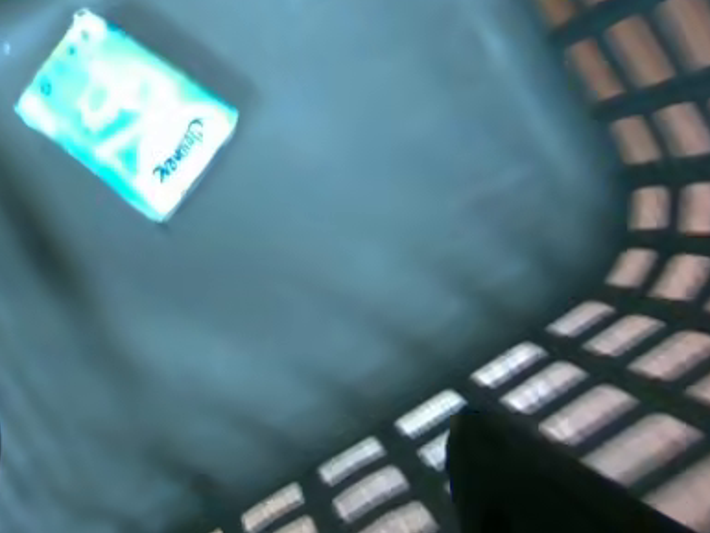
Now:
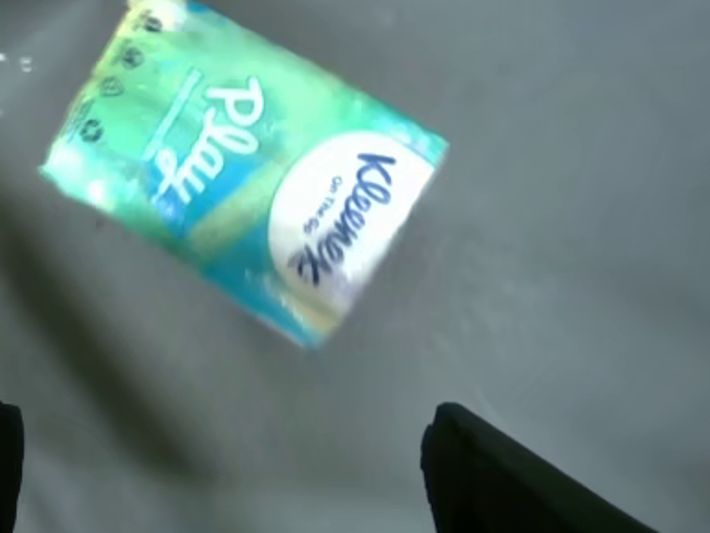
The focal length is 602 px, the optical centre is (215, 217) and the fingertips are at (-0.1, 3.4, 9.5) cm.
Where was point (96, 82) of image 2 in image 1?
[51, 62]
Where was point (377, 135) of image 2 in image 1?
[201, 106]
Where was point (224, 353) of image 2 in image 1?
[110, 225]
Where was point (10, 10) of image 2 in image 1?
[2, 13]
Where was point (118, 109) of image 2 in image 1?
[63, 79]
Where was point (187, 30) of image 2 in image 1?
[103, 40]
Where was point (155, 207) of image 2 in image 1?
[78, 135]
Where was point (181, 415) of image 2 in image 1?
[81, 264]
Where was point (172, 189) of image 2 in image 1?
[88, 126]
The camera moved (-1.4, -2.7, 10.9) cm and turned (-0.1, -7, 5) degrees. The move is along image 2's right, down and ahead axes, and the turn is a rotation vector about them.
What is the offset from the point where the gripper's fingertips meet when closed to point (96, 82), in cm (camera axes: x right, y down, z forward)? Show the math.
Same point in image 1: (51, 62)
Lens distortion: small
Corrected for the turn = (51, 62) rotated by (0.1, 7, -5) degrees = (115, 76)
Parallax in x = 115 - 96 = 19 px
Pixels from centre = 115 - 215 = -100 px
Depth = (focal length · move right - pixels from centre · move ahead) / parallax = (602 · (-1.4) - (-100) · 10.9) / 19 = (-842.8 - (-1090)) / 19 = 247.2 / 19 = 13.0 cm
Right of the camera = (x - centre x) · depth / focal length = (96 - 215) · 13.0 / 602 = -2.6 cm
Down from the camera = (y - centre y) · depth / focal length = (82 - 217) · 13.0 / 602 = -2.9 cm
From the fingertips = (right, down, depth) - fingertips = (-2.6, -2.9, 13.0) - (-0.1, 3.4, 9.5) = (-2.5, -6.3, 3.5) cm
If I closed now, would that point be between the fingertips? no
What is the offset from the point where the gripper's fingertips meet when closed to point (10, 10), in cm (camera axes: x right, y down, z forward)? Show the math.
Same point in image 1: (2, 13)
Lens distortion: small
Corrected for the turn = (2, 13) rotated by (0.1, 7, -5) degrees = (65, 35)
Parallax in x = 65 - 10 = 55 px
Pixels from centre = 65 - 215 = -150 px
Depth = (focal length · move right - pixels from centre · move ahead) / parallax = (602 · (-1.4) - (-150) · 10.9) / 55 = (-842.8 - (-1635)) / 55 = 792.2 / 55 = 14.4 cm
Right of the camera = (x - centre x) · depth / focal length = (10 - 215) · 14.4 / 602 = -4.9 cm
Down from the camera = (y - centre y) · depth / focal length = (10 - 217) · 14.4 / 602 = -5.0 cm
From the fingertips = (right, down, depth) - fingertips = (-4.9, -5.0, 14.4) - (-0.1, 3.4, 9.5) = (-4.8, -8.4, 4.9) cm
If I closed now, would that point be between the fingertips? no
